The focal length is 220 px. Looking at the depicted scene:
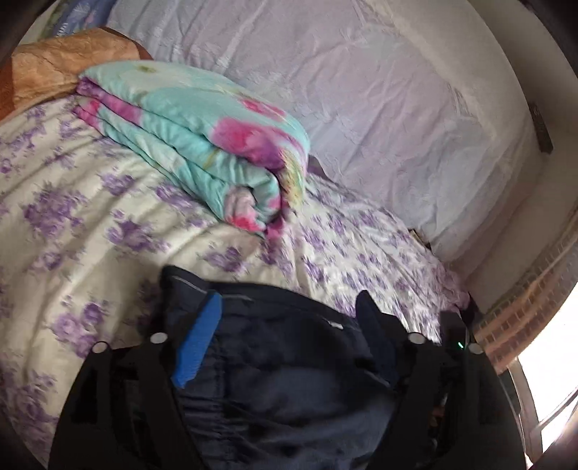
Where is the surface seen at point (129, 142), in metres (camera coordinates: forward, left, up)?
(0.226, 0.213, 0.128)

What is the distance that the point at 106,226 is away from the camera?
15.1cm

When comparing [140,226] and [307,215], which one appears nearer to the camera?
[140,226]

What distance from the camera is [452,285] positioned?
0.752 meters

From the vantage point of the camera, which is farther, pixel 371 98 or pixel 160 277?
pixel 371 98

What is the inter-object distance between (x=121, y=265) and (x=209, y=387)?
0.117 metres

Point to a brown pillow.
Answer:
(54, 68)

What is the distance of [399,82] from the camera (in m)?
0.491

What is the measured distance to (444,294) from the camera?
0.744 meters

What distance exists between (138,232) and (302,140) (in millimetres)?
387

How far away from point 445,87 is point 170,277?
88.0 centimetres

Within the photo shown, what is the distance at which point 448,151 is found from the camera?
57.4 centimetres

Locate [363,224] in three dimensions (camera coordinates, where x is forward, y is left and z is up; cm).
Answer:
(62.1, -22.2, 3.7)

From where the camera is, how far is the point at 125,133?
218 millimetres

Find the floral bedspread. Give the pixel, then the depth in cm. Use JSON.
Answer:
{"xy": [108, 224], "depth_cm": 15.3}

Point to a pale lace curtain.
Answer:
(361, 108)

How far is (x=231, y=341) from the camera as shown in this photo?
0.538 feet

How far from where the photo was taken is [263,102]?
0.465m

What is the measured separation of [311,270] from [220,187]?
0.188 meters

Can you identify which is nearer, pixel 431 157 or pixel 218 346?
pixel 218 346
